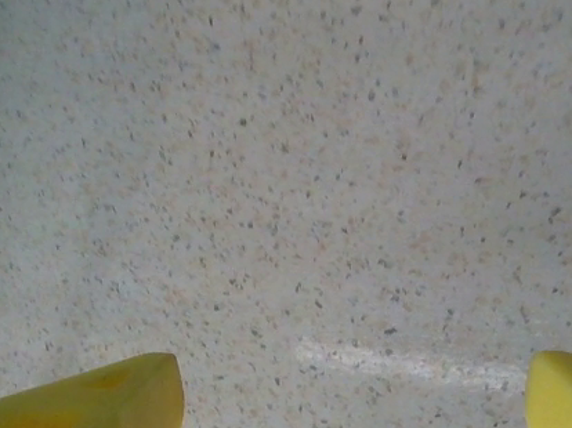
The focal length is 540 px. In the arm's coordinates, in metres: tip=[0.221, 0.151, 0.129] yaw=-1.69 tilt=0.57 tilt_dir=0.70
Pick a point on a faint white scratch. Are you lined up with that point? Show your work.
Faint white scratch: pixel (440, 370)
Where the gripper would land: (488, 246)
Offset right in the picture ≈ -0.019 m
Offset up in the picture ≈ -0.053 m
Picture right, in the arm's axes = (cos(yaw), sin(yaw)) = (cos(-1.69), sin(-1.69)) = (-0.119, -0.993)
Picture up, in the arm's axes = (-sin(yaw), cos(yaw)) = (0.993, -0.119)
Move = offset right × picture right + offset up × picture up = -0.019 × (-0.119, -0.993) + (-0.053) × (0.993, -0.119) = (-0.050, 0.025) m
Target = tip + move = (0.221, 0.151) + (-0.050, 0.025) = (0.171, 0.176) m
Length of the move = √((-0.050)² + 0.025²) = 0.056 m
Lined up (within 0.02 m)? 0.056 ≥ 0.02, so no
